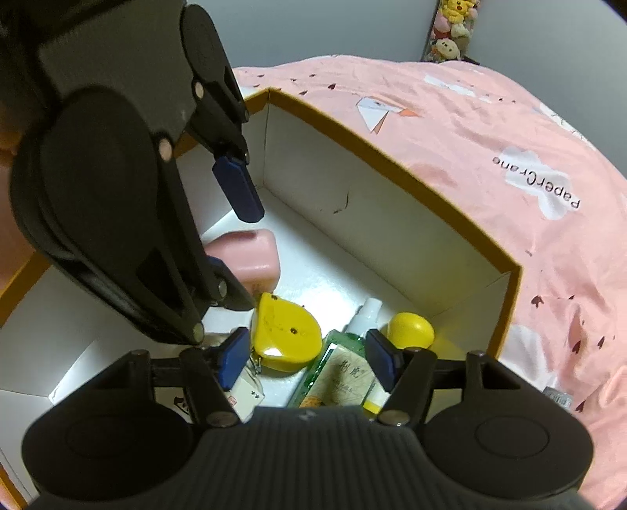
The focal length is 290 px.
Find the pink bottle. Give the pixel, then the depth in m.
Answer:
[251, 255], 0.198 m

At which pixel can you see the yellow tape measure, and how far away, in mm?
(284, 334), 192 mm

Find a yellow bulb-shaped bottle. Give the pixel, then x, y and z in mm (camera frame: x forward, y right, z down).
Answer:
(410, 330), at (206, 75, 48)

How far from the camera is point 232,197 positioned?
0.155 metres

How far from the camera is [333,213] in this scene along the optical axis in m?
0.234

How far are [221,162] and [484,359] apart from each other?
0.140m

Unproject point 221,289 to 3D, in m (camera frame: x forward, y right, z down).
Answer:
(0.119, -0.036, 0.010)

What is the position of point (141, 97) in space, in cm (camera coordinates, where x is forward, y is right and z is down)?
(6.6, -4.9, -4.9)

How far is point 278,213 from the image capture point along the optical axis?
10.30 inches

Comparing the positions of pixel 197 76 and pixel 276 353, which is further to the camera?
pixel 276 353

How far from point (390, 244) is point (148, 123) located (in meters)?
0.184

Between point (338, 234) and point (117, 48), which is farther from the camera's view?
point (338, 234)

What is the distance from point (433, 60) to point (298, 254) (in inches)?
77.05

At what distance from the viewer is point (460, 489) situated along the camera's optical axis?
3.2cm

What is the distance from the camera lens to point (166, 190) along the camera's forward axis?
0.081 m

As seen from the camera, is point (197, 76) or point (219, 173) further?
point (219, 173)

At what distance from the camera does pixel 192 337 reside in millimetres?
98

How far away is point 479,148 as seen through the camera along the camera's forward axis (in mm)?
401

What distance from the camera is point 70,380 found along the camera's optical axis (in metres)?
0.162

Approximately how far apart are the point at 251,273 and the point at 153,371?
11.8cm

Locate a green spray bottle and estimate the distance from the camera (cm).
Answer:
(345, 373), 18.8 cm

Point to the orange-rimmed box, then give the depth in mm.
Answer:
(392, 165), 168 mm
